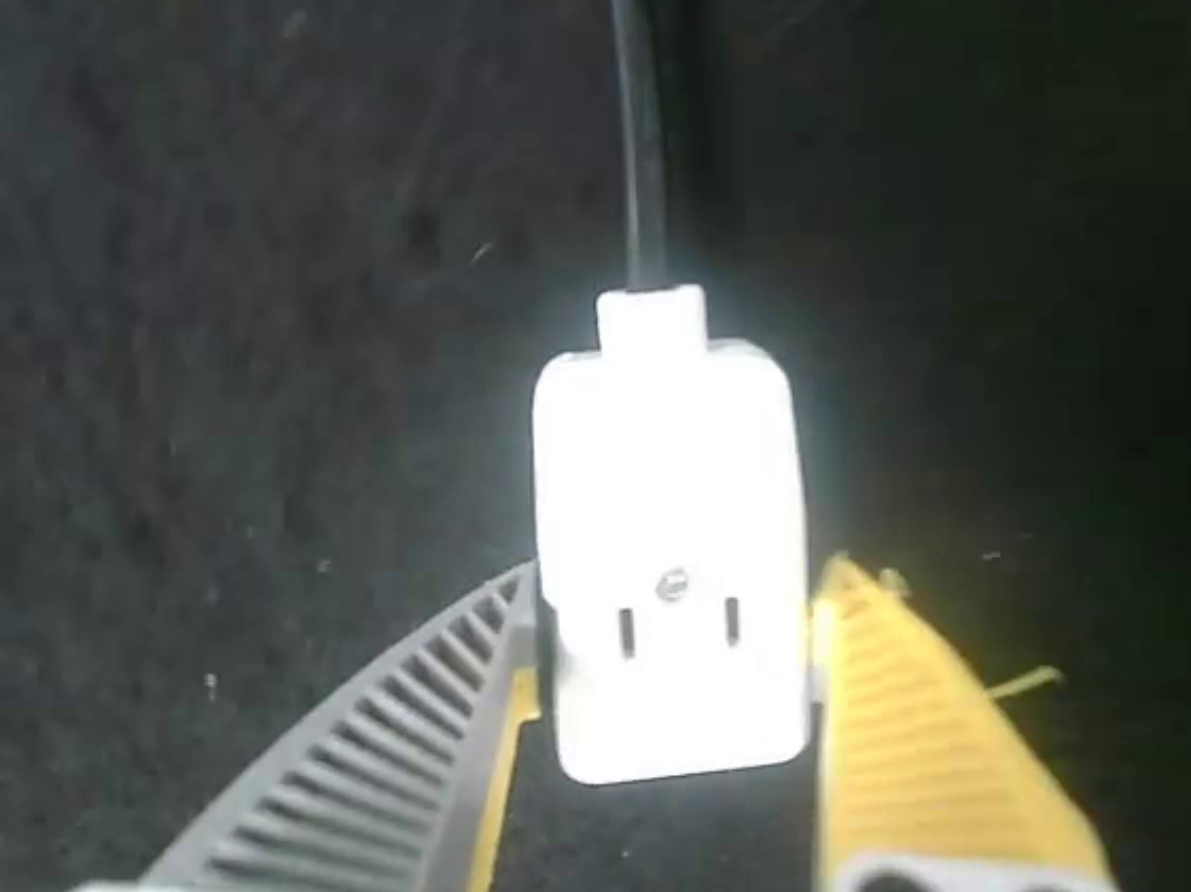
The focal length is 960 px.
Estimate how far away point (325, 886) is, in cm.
7.7
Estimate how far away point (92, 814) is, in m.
0.14
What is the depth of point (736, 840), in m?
0.15
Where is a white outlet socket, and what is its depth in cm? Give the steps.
Position in the image: (668, 537)
Edges: (539, 379), (774, 361)
Span in the image = √((774 - 539)² + (379 - 361)²) = 236 px
Physical span ≈ 2.7 cm
Distance from the camera = focal length · physical span / span in the image = 960 · 2.7 / 236 = 11.0 cm
